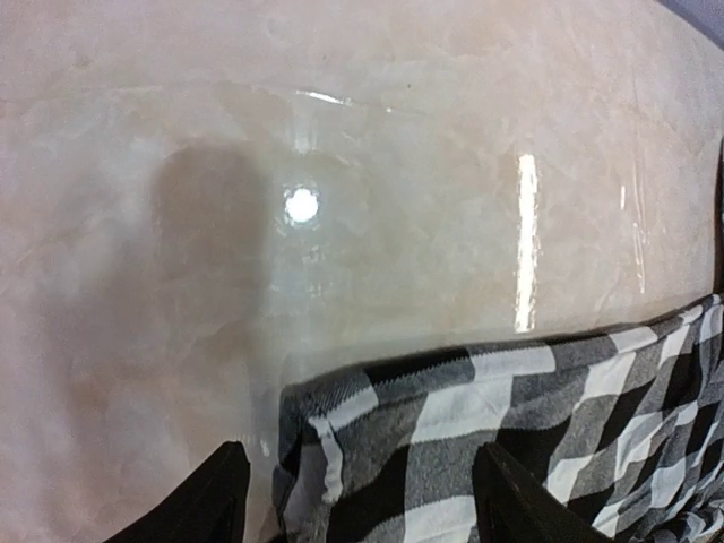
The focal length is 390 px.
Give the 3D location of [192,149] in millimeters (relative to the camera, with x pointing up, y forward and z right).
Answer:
(36, 110, -52)

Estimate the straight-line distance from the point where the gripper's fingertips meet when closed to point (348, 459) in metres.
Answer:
0.028

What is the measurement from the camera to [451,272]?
0.138m

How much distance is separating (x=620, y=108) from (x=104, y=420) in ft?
0.870

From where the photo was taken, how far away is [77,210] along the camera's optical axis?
0.102 m

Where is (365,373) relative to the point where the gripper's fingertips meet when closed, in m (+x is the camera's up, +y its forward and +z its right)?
(0.016, 0.034, 0.002)

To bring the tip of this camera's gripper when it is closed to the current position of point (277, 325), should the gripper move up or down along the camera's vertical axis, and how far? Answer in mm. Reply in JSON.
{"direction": "up", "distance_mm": 33}

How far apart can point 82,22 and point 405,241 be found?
0.142 meters

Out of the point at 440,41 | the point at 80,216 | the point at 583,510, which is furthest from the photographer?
the point at 583,510

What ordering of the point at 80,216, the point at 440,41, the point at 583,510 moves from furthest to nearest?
the point at 583,510, the point at 440,41, the point at 80,216

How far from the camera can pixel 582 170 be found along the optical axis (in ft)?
0.488

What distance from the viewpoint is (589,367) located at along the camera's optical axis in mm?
142

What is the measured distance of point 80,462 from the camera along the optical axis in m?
0.111

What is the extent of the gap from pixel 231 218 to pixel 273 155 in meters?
0.024

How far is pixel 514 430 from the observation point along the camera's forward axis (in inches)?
5.71

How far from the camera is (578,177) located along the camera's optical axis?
0.149 metres

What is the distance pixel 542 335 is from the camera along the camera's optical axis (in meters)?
0.154

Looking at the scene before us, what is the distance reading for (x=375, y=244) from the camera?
129 millimetres

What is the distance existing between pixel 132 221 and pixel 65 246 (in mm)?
27

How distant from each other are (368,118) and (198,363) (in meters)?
0.100

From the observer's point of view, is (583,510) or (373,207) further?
(583,510)

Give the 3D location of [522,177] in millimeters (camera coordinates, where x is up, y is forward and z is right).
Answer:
(35, 141, 64)

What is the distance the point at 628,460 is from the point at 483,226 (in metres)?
0.193

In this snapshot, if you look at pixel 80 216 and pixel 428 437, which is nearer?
pixel 80 216

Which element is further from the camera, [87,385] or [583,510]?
[583,510]

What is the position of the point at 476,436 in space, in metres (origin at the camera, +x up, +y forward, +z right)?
(-0.071, 0.144, 0.049)

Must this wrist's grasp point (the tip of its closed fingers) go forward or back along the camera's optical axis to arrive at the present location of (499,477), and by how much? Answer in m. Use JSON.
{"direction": "back", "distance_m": 0.018}
